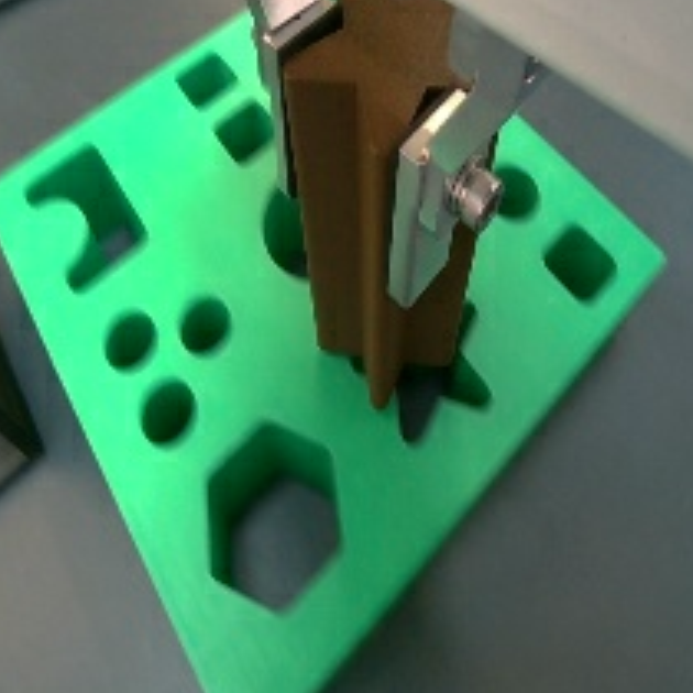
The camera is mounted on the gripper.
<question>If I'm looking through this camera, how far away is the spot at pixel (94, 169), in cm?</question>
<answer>26</answer>
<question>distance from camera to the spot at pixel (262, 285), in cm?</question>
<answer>22</answer>
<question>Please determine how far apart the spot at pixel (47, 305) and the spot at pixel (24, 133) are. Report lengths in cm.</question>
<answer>16</answer>
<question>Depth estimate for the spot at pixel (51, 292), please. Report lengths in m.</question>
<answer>0.22</answer>
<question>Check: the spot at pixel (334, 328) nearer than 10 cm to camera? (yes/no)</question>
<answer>no</answer>
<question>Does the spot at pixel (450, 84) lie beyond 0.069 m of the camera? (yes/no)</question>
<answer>yes</answer>
